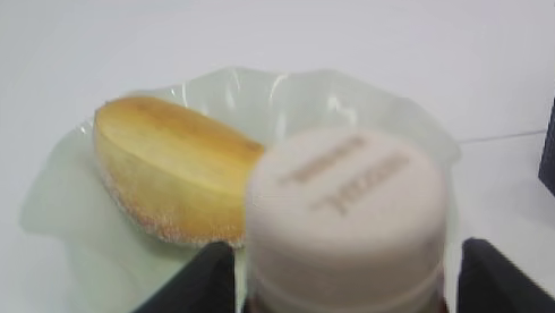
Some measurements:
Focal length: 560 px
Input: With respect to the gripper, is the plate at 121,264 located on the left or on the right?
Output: left
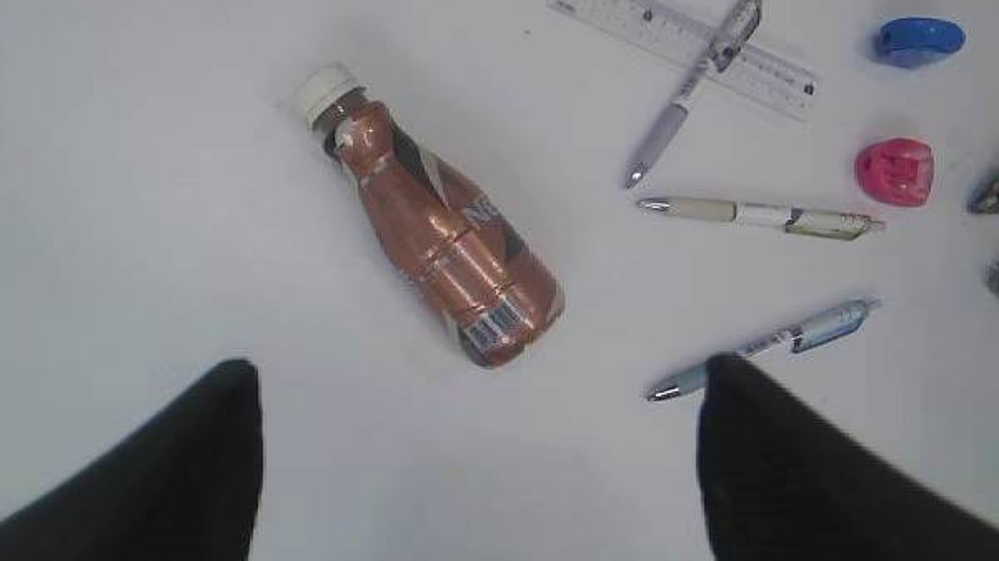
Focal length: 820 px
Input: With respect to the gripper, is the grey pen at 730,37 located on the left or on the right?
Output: right
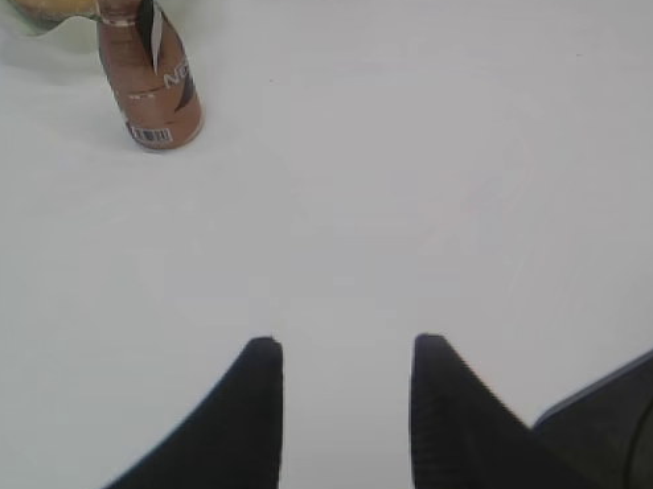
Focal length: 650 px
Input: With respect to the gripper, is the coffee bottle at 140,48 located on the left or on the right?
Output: left
